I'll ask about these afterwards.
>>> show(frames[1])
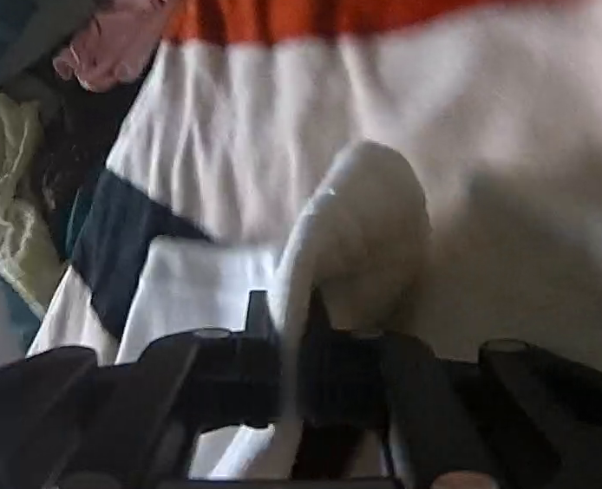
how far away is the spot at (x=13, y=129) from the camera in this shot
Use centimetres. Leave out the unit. 127.0
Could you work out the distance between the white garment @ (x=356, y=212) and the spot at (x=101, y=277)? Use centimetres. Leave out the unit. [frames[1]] 34.5
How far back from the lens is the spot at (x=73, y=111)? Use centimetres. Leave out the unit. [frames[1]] 120.9
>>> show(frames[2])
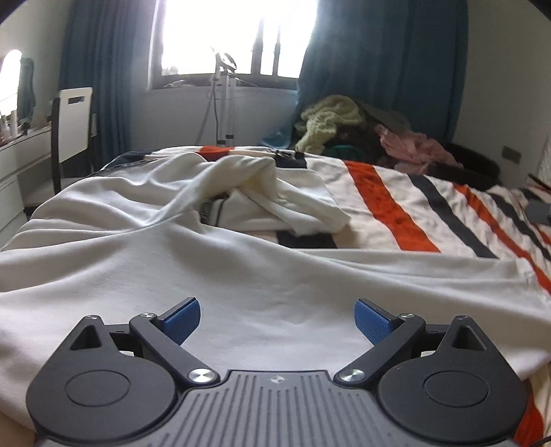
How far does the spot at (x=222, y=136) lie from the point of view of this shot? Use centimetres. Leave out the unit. 164.6
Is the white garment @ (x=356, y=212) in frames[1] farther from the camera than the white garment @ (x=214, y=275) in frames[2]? Nope
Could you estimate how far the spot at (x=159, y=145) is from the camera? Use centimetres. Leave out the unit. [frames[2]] 168.3
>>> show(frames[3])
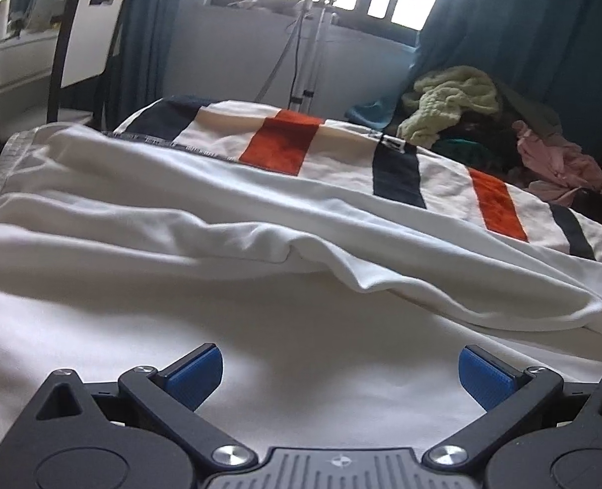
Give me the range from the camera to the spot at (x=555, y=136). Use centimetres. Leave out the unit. 136.3
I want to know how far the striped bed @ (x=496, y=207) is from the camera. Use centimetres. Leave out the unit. 64.1
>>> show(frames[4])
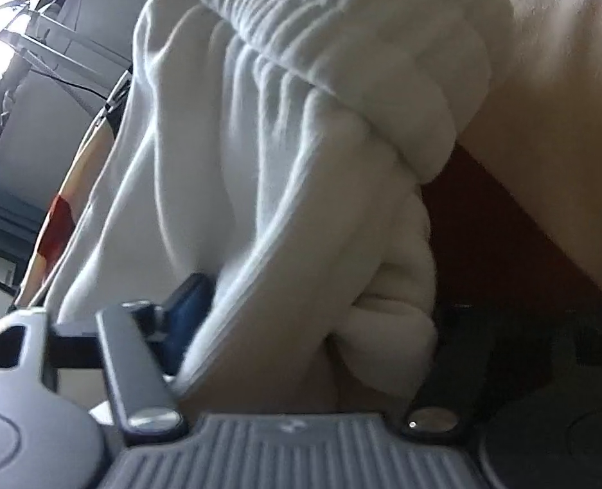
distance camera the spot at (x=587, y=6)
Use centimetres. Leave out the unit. 14.1
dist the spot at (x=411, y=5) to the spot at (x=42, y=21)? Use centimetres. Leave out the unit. 176.6
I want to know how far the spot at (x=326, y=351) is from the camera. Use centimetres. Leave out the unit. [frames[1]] 10.5
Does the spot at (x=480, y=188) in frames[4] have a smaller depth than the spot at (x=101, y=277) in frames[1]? Yep
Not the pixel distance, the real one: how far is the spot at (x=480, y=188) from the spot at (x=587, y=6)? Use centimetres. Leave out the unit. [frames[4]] 8.4
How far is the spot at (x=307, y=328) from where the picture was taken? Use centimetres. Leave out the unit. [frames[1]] 11.4
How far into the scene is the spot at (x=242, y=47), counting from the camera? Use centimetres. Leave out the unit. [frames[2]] 155.1
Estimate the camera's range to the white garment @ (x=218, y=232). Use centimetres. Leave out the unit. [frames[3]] 29.1
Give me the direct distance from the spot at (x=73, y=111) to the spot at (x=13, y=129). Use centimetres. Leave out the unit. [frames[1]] 17.4
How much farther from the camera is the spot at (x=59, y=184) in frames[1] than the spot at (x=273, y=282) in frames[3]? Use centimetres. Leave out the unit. 88.6
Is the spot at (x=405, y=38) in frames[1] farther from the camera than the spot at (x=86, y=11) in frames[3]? Nope
